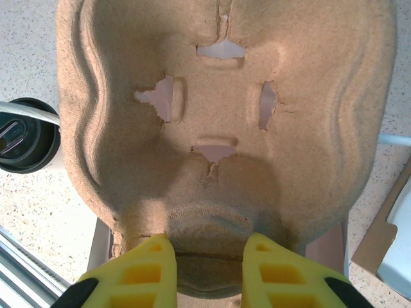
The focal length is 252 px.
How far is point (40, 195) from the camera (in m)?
0.392
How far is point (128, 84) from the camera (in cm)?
9.4
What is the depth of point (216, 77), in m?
0.114
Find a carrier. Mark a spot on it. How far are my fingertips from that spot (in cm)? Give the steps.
Where the fingertips would meet: pixel (210, 249), depth ≈ 9.3 cm
Carrier: pixel (218, 109), depth ≈ 11.8 cm
Forward = object depth − fingertip depth = 11.8 − 9.3 = 2.5 cm
Right of the fingertips ≈ 0.4 cm
Down from the fingertips ≈ -5.7 cm
Straight-line distance = √(forward² + right² + down²) = √(2.5² + 0.4² + (-5.7)²) = 6.2 cm
